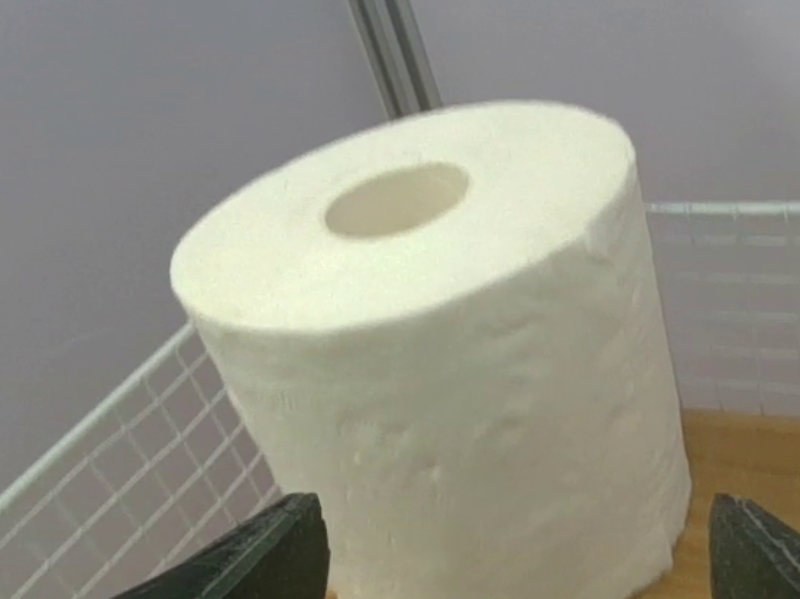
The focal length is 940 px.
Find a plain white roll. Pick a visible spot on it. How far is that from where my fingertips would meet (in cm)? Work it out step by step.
Where the fingertips would meet: at (513, 518), depth ≈ 14.9 cm
Plain white roll: at (417, 281), depth ≈ 18.2 cm
Forward = object depth − fingertip depth = 18.2 − 14.9 = 3.3 cm
Right of the fingertips ≈ -1.9 cm
Down from the fingertips ≈ -4.2 cm
Straight-line distance = √(forward² + right² + down²) = √(3.3² + (-1.9)² + (-4.2)²) = 5.7 cm
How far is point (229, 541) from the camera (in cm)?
12.2
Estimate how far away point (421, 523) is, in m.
0.203
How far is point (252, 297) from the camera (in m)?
0.191
